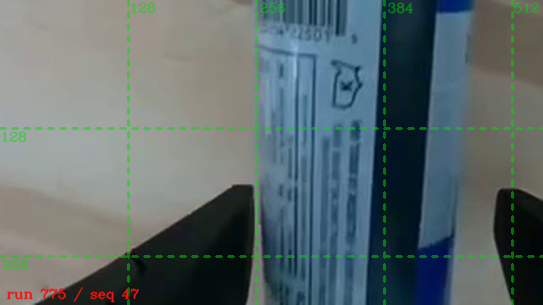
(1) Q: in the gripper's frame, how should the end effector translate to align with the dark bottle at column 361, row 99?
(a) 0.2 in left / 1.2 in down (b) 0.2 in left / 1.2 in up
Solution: b
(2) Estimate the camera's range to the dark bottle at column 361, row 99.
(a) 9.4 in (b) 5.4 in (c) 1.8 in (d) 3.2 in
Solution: d
